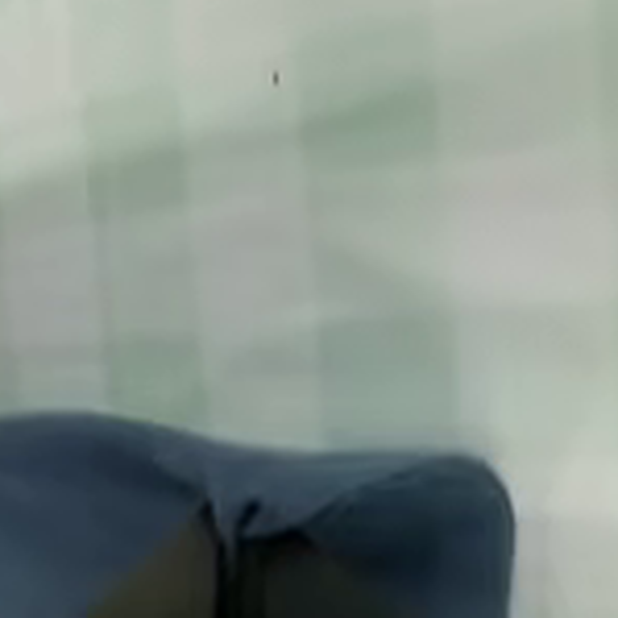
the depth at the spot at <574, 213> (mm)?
239 mm

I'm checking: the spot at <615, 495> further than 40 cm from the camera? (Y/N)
N

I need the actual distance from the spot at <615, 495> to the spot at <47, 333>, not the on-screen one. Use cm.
19.0 cm

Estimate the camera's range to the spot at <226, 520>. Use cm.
17.8 cm

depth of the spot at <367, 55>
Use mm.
263 mm

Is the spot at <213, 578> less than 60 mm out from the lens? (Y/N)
N

